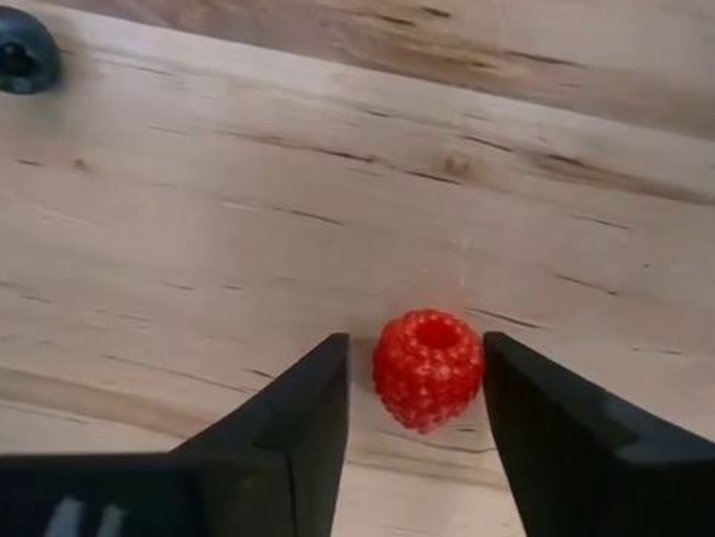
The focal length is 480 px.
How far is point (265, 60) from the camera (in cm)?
9.5
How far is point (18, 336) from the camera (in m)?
0.121
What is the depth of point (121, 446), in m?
0.131
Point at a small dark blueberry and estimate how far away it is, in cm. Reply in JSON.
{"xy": [12, 46], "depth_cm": 8.8}
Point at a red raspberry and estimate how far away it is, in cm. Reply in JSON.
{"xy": [423, 367], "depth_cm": 9.5}
